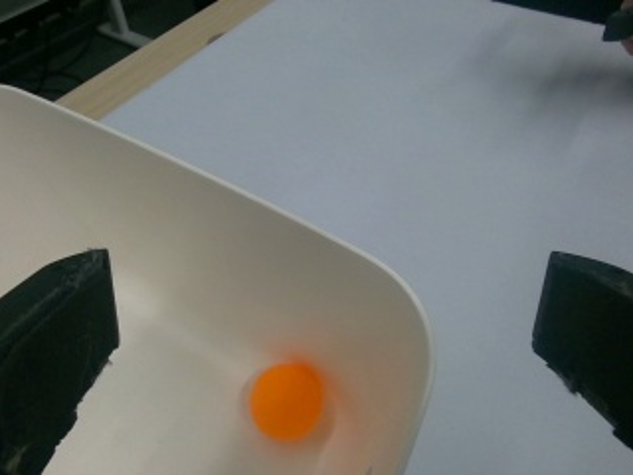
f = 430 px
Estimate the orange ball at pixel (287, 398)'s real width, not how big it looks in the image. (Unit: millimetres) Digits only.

41

